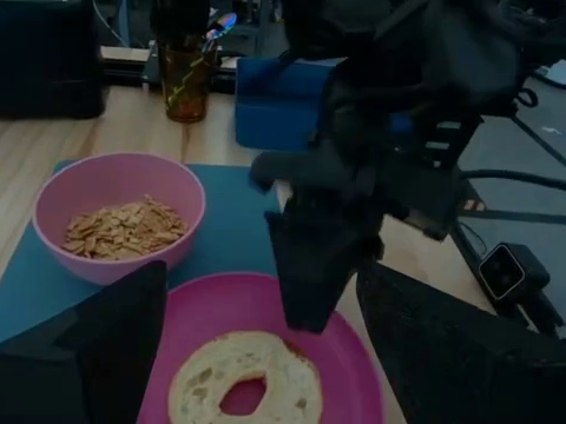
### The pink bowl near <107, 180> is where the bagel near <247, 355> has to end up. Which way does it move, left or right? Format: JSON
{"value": "left"}

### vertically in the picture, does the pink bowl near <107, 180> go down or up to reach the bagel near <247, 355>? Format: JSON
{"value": "down"}

